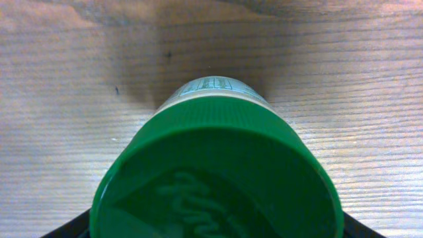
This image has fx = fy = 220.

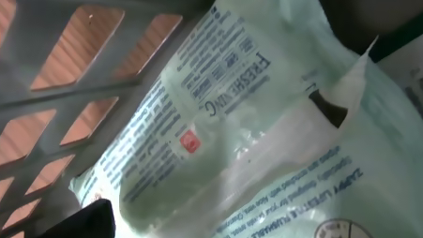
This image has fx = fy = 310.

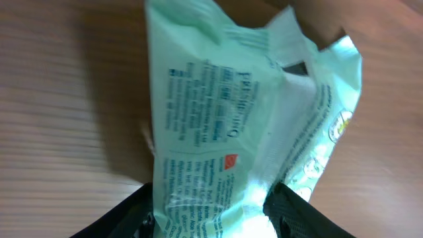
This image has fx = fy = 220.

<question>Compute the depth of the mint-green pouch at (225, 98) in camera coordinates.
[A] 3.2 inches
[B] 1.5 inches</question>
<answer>[A]</answer>
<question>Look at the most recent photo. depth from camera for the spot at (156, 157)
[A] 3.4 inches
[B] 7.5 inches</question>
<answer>[A]</answer>
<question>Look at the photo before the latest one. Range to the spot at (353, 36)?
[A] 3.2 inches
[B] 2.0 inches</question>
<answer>[A]</answer>
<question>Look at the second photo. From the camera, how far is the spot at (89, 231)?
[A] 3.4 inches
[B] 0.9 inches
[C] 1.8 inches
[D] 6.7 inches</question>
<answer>[A]</answer>
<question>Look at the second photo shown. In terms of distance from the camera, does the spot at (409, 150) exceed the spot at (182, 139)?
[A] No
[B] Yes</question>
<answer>[A]</answer>
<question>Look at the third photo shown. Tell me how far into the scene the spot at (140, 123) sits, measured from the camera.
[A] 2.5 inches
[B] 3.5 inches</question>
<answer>[B]</answer>
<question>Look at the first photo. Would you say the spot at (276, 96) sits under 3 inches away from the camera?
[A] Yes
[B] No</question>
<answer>[B]</answer>
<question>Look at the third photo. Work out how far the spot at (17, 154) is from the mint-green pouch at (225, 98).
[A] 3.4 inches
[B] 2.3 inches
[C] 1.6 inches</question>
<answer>[A]</answer>
